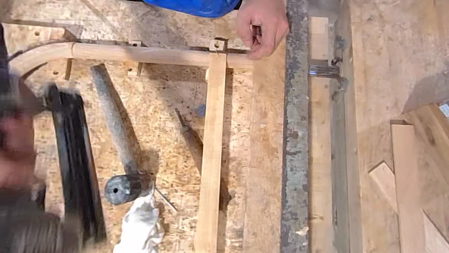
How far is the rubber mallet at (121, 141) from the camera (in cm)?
49.7
